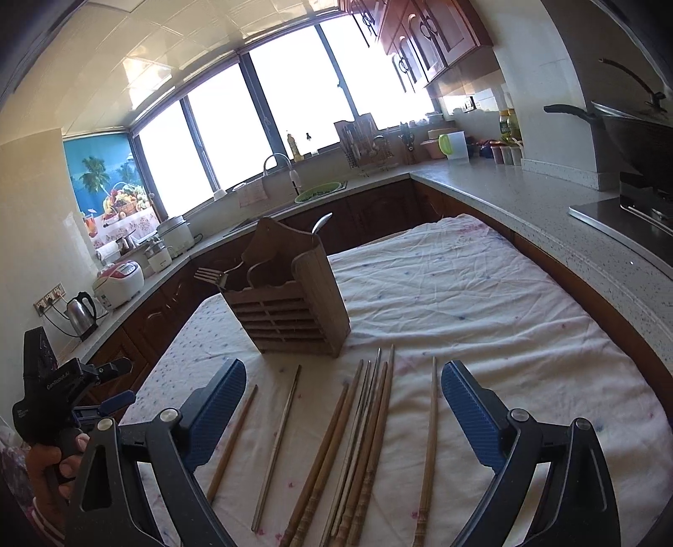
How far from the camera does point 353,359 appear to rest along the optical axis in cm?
31.2

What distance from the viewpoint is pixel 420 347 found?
28.8 cm

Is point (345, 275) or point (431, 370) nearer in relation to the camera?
point (431, 370)

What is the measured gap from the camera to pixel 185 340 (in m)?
0.526

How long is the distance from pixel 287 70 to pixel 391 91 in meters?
0.845

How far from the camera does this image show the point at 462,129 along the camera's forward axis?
1410 mm

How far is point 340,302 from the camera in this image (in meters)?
0.345

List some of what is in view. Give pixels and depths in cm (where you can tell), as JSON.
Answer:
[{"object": "cloth-covered table", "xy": [483, 303], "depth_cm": 30.8}, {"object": "wooden utensil holder", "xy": [290, 307], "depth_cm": 30.1}, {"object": "spoon", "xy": [322, 223]}, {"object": "fork", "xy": [213, 275], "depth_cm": 33.2}, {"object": "sink", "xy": [311, 195]}]

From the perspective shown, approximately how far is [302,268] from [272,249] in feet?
0.298

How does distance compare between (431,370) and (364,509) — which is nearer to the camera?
(364,509)

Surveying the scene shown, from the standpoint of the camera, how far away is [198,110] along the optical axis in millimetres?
1612

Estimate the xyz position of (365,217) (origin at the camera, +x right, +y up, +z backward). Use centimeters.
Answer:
(12.5, 38.0, -133.6)

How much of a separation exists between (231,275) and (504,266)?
1.377ft

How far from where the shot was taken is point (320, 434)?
23.1cm

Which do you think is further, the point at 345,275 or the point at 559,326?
the point at 345,275

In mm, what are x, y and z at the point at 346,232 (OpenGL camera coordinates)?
(26, 306, -1380)

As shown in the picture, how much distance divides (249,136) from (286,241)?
1983 millimetres

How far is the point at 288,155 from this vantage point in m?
1.775
